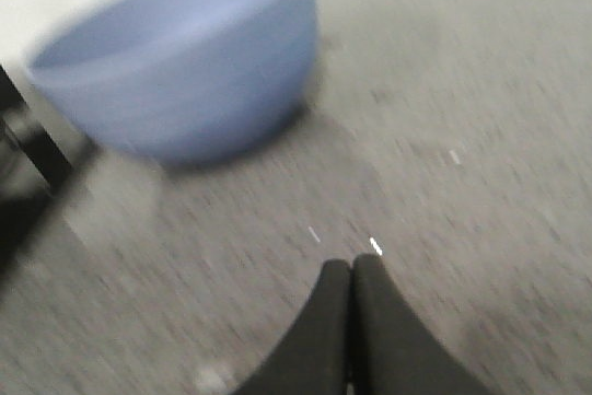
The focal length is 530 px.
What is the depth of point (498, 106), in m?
0.25
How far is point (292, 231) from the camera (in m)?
0.22
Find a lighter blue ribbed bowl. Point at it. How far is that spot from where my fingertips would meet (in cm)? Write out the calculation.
Where the fingertips would meet: pixel (357, 297), depth ≈ 11.7 cm
Lighter blue ribbed bowl: pixel (187, 64), depth ≈ 21.2 cm
Ahead = object depth − fingertip depth = 21.2 − 11.7 = 9.5 cm
Right of the fingertips ≈ -6.7 cm
Down from the fingertips ≈ -6.6 cm
Distance = √(ahead² + right² + down²) = √(9.5² + (-6.7)² + (-6.6)²) = 13.4 cm
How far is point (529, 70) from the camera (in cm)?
26.9
